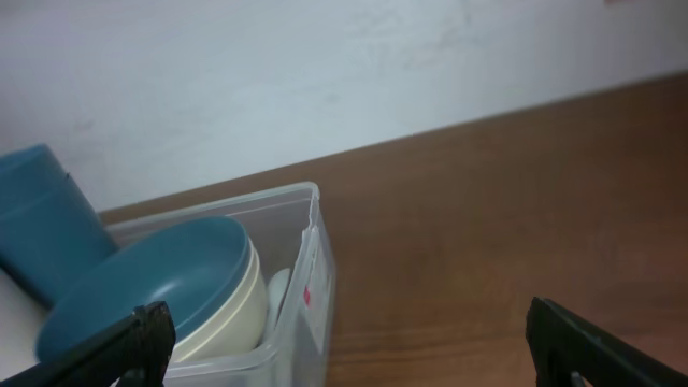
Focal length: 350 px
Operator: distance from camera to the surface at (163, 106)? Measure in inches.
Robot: 24.0 inches
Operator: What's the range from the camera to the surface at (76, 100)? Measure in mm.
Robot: 608 millimeters
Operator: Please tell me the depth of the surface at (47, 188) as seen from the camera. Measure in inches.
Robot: 11.6 inches
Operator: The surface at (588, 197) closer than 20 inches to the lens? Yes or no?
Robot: Yes
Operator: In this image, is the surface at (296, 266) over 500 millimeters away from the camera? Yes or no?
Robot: No
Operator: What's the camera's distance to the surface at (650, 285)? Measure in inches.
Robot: 10.0 inches
